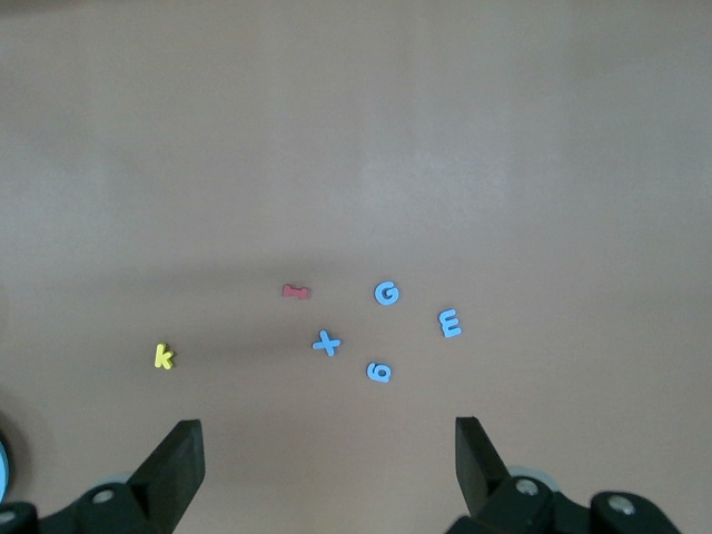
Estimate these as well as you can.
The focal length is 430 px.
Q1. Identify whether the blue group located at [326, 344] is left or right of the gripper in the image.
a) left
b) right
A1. a

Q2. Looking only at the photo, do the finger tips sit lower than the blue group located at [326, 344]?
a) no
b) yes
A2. b

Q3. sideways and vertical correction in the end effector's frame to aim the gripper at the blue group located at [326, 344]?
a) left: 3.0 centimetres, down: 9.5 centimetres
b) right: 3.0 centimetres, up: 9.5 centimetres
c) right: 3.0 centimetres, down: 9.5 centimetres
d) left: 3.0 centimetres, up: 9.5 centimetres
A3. a

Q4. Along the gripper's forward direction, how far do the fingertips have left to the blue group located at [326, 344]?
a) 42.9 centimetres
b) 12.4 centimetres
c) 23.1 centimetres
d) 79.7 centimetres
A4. a

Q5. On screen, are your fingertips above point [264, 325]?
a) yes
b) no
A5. b

